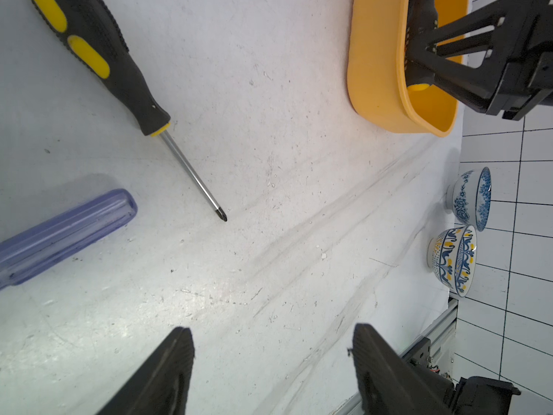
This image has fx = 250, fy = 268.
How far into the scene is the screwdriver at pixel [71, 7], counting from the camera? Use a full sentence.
The photo places the screwdriver at pixel [71, 7] at a depth of 4.2 inches.
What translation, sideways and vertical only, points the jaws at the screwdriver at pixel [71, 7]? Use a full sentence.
For the TCP to aim directly at the screwdriver at pixel [71, 7], the required in-plane correction is 3.2 inches left and 4.2 inches up.
